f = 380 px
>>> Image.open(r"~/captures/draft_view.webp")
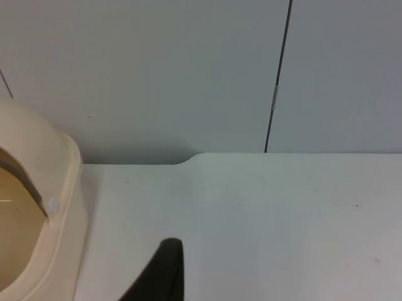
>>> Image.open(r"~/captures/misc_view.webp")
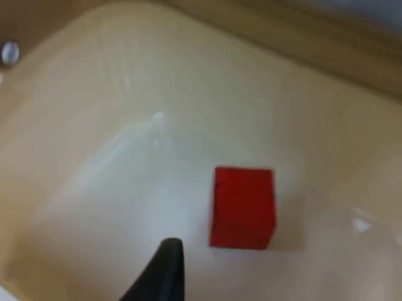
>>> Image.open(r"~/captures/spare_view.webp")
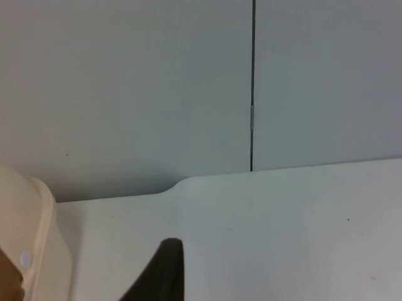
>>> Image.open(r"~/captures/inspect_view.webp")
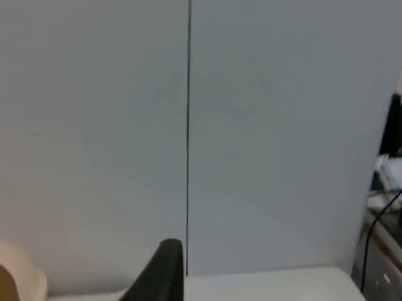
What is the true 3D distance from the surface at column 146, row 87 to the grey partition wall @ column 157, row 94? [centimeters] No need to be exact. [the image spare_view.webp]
2
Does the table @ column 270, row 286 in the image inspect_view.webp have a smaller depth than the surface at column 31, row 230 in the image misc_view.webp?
No.
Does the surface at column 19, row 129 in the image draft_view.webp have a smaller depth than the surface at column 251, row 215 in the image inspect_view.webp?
Yes.
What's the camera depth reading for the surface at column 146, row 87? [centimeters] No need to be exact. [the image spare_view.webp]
51
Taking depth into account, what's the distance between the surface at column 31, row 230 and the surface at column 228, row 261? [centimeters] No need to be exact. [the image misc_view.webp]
17
